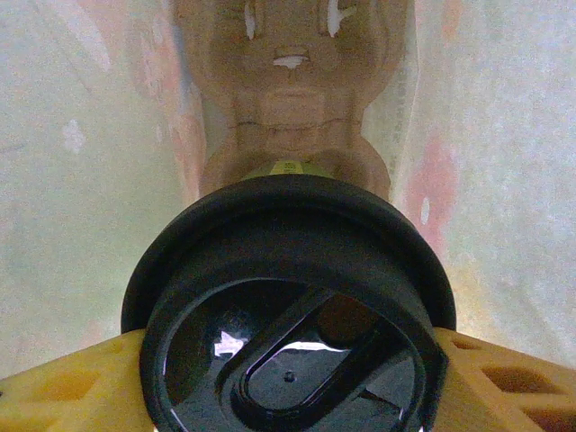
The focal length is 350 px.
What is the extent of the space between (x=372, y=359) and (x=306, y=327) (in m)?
0.02

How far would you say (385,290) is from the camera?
0.07m

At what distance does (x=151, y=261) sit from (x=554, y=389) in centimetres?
8.5

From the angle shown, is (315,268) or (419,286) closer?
(315,268)

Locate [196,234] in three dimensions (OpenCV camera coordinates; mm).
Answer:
(-20, 4, 82)

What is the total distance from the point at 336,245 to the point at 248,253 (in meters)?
0.02

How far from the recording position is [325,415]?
84 mm

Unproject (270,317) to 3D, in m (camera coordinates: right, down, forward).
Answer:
(-0.003, 0.023, 0.080)

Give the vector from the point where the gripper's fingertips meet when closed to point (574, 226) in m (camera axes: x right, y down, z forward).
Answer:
(0.177, -0.029, 0.122)

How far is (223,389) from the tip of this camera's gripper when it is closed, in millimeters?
19

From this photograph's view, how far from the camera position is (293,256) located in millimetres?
68

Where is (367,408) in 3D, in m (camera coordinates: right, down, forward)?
(0.020, 0.045, 0.082)

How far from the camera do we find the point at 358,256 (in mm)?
74

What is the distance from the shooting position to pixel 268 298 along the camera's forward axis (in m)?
0.08

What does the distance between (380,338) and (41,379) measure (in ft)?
0.23

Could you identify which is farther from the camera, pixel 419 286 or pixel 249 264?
pixel 419 286

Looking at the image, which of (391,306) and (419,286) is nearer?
(391,306)

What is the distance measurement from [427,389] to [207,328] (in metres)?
0.05

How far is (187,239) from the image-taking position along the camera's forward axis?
83 millimetres

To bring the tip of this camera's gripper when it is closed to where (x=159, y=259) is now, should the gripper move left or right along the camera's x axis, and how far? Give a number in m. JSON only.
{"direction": "left", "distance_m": 0.031}

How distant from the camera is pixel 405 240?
0.09 m

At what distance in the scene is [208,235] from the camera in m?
0.08

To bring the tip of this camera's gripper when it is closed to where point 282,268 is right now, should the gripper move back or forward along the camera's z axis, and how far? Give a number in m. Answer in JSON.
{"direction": "back", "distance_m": 0.026}

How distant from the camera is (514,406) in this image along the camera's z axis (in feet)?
0.19
